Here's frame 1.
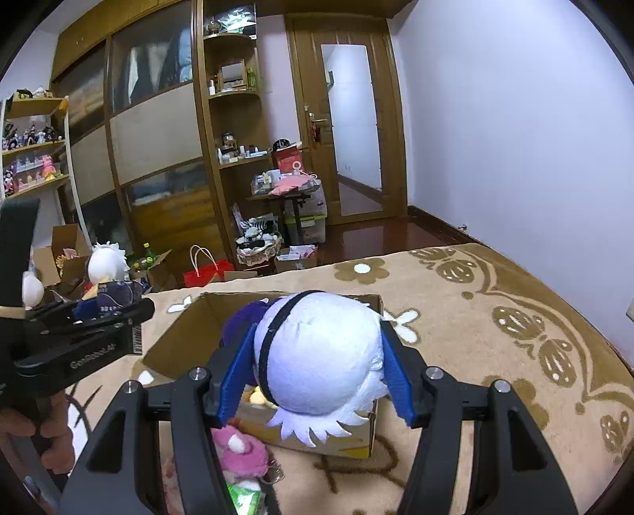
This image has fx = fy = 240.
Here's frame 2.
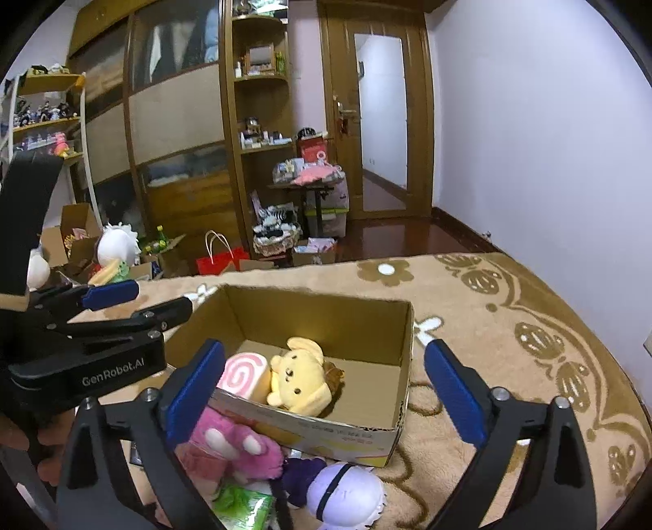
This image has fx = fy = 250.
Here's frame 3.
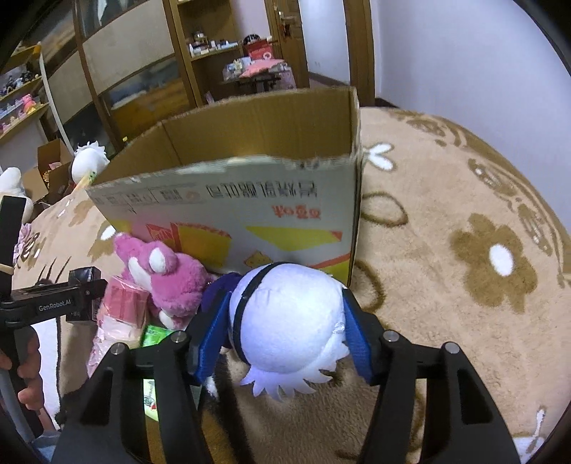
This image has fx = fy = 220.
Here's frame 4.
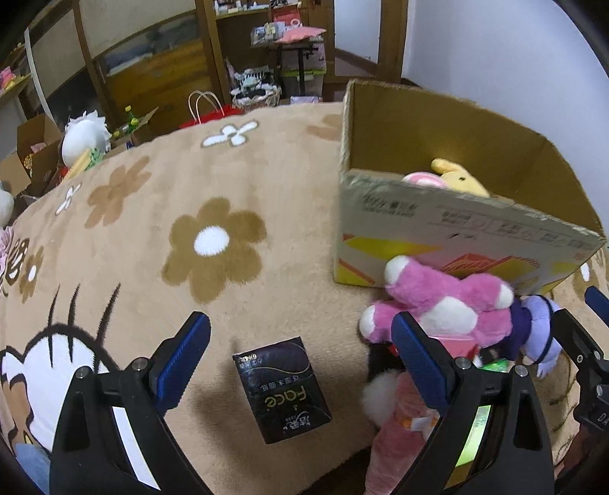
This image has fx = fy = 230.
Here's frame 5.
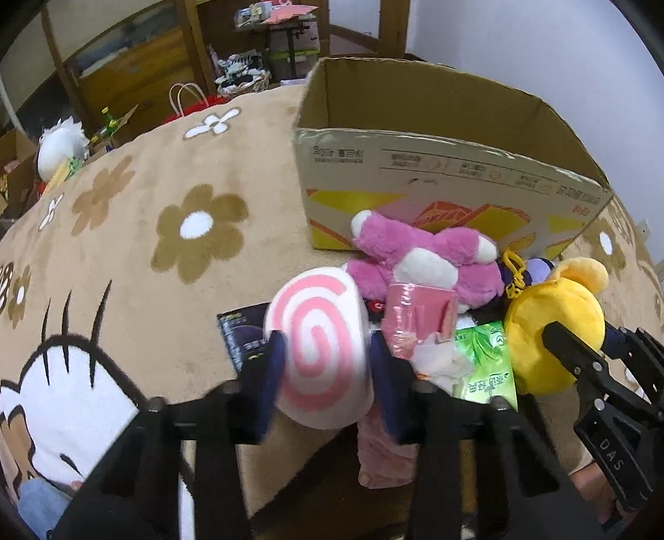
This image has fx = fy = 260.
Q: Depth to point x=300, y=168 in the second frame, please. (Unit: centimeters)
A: 131.3 centimeters.
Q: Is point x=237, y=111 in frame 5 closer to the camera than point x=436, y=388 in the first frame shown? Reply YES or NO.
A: NO.
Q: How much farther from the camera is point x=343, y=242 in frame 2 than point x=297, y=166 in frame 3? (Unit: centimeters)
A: 173.6 centimeters.
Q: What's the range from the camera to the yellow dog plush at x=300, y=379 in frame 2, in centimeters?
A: 25.5 centimeters.
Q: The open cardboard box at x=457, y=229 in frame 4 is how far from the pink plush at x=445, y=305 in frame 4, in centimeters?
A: 4.9 centimeters.
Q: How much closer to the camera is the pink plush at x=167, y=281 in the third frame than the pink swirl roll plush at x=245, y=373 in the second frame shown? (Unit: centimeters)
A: 11.0 centimeters.
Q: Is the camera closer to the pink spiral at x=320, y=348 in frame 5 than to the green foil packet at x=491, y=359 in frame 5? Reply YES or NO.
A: YES.
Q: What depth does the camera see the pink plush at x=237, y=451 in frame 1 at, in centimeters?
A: 17.1 centimeters.
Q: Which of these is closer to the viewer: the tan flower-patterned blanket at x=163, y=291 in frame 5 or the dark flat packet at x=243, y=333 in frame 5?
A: The dark flat packet.
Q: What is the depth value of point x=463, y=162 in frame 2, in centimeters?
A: 156.9 centimeters.
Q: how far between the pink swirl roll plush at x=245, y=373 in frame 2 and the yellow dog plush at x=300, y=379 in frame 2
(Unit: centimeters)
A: 6.2 centimeters.
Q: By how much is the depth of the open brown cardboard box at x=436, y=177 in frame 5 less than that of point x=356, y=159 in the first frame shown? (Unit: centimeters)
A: 185.3 centimeters.
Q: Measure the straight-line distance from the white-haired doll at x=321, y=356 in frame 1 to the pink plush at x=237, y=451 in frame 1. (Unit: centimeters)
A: 17.7 centimeters.
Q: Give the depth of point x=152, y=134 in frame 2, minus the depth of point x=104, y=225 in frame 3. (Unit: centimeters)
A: 77.1 centimeters.
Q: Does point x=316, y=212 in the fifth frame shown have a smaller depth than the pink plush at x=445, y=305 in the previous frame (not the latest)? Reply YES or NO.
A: NO.
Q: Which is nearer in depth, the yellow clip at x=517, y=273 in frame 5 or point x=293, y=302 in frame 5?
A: Point x=293, y=302 in frame 5.
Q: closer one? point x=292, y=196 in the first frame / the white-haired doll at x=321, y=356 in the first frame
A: The white-haired doll at x=321, y=356 in the first frame.
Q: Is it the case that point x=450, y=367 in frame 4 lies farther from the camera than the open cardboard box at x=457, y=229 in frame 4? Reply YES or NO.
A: NO.
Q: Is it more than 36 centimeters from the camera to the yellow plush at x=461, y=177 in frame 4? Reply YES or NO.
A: NO.
